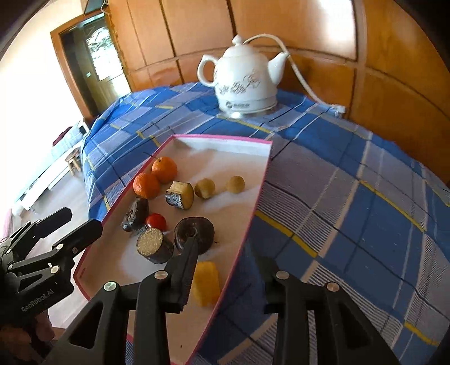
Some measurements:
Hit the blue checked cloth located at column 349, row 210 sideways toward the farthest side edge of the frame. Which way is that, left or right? Left.
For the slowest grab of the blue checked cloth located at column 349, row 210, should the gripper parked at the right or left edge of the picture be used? Left.
